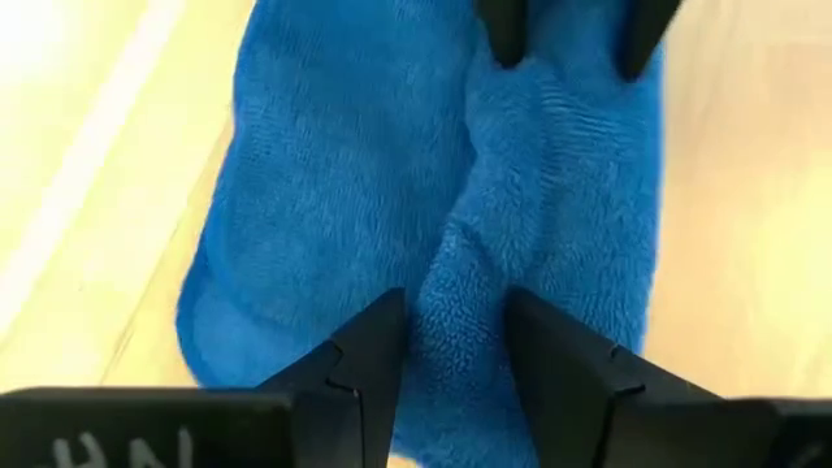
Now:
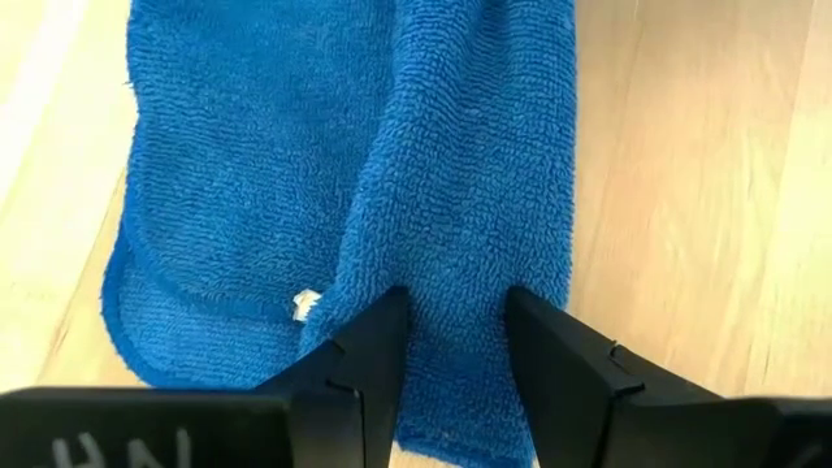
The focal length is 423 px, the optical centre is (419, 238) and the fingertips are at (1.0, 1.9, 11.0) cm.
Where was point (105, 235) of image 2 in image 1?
[183, 242]
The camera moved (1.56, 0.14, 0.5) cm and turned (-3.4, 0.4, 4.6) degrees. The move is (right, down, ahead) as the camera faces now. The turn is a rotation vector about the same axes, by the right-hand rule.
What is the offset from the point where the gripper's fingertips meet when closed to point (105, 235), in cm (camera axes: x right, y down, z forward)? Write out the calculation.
In image 1: (183, 242)
Lens distortion: small
With the camera's turn undone = (183, 242) rotated by (3.4, -0.4, -4.6) degrees = (179, 236)
Shift in x = 179 - 105 = 74 px
Pixels from centre = 179 - 419 = -240 px
Depth = (focal length · move right - pixels from centre · move ahead) / shift = (423 · 1.56 - (-240) · 0.5) / 74 = (659.88 - (-120)) / 74 = 779.88 / 74 = 10.5 cm
Right of the camera = (x - centre x) · depth / focal length = (105 - 419) · 10.5 / 423 = -7.8 cm
Down from the camera = (y - centre y) · depth / focal length = (235 - 238) · 10.5 / 423 = -0.1 cm
Offset = (right, down, depth) - fingertips = (-7.8, -0.1, 10.5) - (1.0, 1.9, 11.0) = (-8.8, -2.0, -0.5) cm
Is that point where the fingertips would close? no
